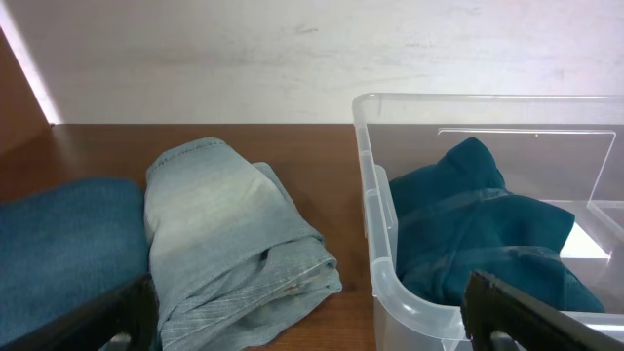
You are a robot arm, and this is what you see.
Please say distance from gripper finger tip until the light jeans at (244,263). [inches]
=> approx. 7.0 inches
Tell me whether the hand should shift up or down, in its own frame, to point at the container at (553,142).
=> down
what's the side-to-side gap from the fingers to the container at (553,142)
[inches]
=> 10.8 inches right
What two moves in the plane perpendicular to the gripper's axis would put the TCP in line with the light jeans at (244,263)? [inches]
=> 2.2 inches left and 4.2 inches down
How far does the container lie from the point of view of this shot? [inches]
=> approx. 14.1 inches
